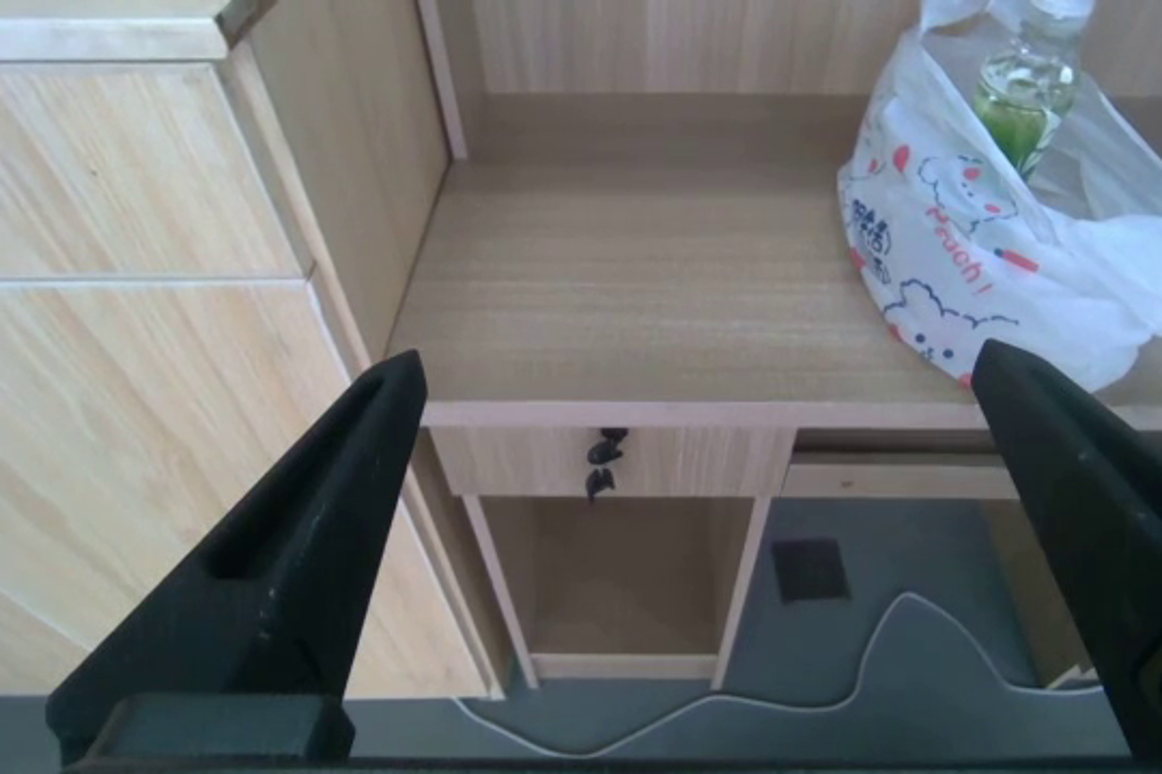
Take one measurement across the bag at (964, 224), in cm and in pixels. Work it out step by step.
Actual size ≈ 23.4 cm
Opposite edges: (866, 285), (1128, 123)
Apparent size = sqrt((1128 - 866)^2 + (285 - 123)^2) = 308 px
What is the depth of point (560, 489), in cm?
56.4
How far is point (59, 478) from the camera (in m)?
0.554
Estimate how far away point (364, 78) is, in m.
0.458
